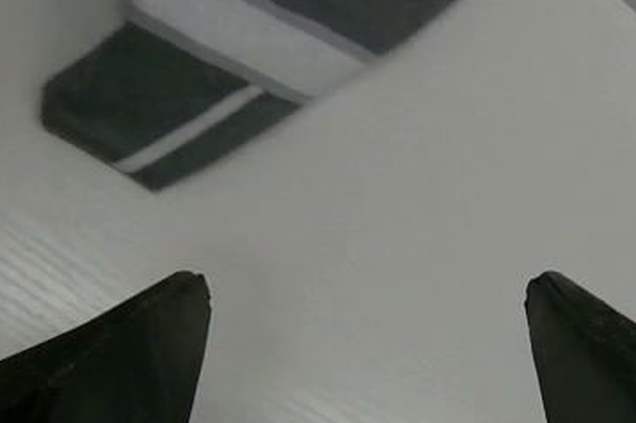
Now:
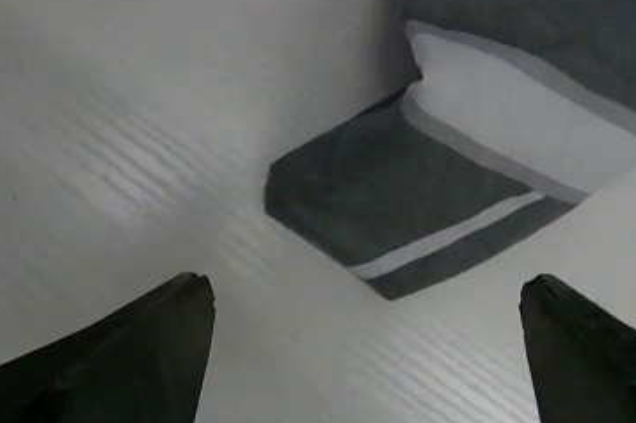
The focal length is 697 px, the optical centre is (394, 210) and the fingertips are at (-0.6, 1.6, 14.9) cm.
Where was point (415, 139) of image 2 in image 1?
[140, 36]
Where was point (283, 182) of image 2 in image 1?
[52, 95]
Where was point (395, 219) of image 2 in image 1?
[144, 116]
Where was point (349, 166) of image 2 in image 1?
[97, 70]
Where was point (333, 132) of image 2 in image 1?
[92, 52]
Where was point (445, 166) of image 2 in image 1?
[170, 60]
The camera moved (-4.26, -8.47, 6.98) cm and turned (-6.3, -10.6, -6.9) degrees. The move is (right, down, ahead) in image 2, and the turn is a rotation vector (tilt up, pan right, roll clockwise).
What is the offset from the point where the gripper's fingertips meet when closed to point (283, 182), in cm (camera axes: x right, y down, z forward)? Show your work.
In image 1: (52, 95)
Lens distortion: small
With the camera's turn undone = (52, 95) rotated by (6.3, 10.6, 6.9) degrees = (213, -6)
Parallax in y = -6 − 182 = -188 px
Pixels from centre = -6 − 210 = -216 px
Depth = (focal length × move down − pixels from centre × move ahead) / parallax = (697 × (-8.47) − (-216) × 6.98) / (-188) = (-5903.59 − (-1507.68)) / (-188) = -4395.91 / (-188) = 23.4 cm
Right of the camera = (x − centre x) × depth / focal length = (283 − 394) × 23.4 / 697 = -3.7 cm
Down from the camera = (y − centre y) × depth / focal length = (182 − 210) × 23.4 / 697 = -0.9 cm
Offset = (right, down, depth) − fingertips = (-3.7, -0.9, 23.4) − (-0.6, 1.6, 14.9) = (-3.1, -2.5, 8.5) cm
Between the fingers? no
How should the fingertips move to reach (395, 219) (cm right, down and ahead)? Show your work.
In image 1: (144, 116)
Lens distortion: small
With the camera's turn undone = (144, 116) rotated by (6.3, 10.6, 6.9) degrees = (295, 21)
Parallax in y = 21 − 219 = -198 px
Pixels from centre = 21 − 210 = -189 px
Depth = (focal length × move down − pixels from centre × move ahead) / parallax = (697 × (-8.47) − (-189) × 6.98) / (-198) = (-5903.59 − (-1319.22)) / (-198) = -4584.37 / (-198) = 23.2 cm
Right of the camera = (x − centre x) × depth / focal length = (395 − 394) × 23.2 / 697 = 0.0 cm
Down from the camera = (y − centre y) × depth / focal length = (219 − 210) × 23.2 / 697 = 0.3 cm
Offset = (right, down, depth) − fingertips = (0.0, 0.3, 23.2) − (-0.6, 1.6, 14.9) = (0.6, -1.3, 8.3) cm
Between the fingers? no
